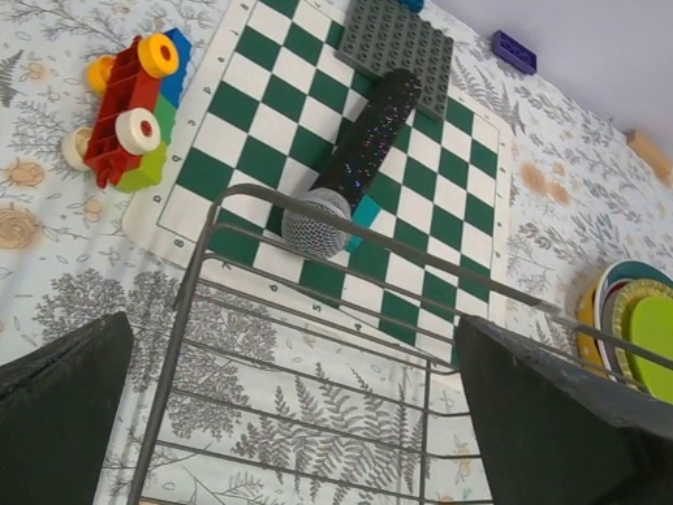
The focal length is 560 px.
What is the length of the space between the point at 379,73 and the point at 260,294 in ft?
0.884

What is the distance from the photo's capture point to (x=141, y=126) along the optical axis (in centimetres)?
33.9

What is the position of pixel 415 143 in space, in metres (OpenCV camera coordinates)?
(0.076, -0.105, 0.548)

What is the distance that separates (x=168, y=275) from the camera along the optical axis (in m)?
0.366

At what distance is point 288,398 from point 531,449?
0.953 feet

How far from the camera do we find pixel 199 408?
0.343 meters

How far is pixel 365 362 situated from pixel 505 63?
18.06 inches

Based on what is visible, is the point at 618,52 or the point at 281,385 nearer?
the point at 281,385

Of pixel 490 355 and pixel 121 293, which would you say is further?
pixel 121 293

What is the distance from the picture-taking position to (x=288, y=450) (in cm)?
36.4

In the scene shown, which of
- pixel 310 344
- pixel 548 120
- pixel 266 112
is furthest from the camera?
pixel 548 120

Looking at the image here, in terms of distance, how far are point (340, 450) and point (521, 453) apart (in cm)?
29.5

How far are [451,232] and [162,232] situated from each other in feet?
0.891

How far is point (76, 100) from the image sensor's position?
377 mm

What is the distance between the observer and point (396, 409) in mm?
422

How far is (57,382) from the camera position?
0.332ft

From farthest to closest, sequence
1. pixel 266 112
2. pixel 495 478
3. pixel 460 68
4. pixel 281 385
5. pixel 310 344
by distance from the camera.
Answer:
pixel 460 68, pixel 266 112, pixel 310 344, pixel 281 385, pixel 495 478

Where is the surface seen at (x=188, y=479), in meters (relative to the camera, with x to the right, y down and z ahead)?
(-0.088, 0.135, 0.324)

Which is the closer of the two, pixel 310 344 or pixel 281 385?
pixel 281 385

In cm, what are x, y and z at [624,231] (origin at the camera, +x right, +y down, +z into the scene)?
(34.5, -2.6, 69.5)

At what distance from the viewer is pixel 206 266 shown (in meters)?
0.383

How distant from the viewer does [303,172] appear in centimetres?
46.0
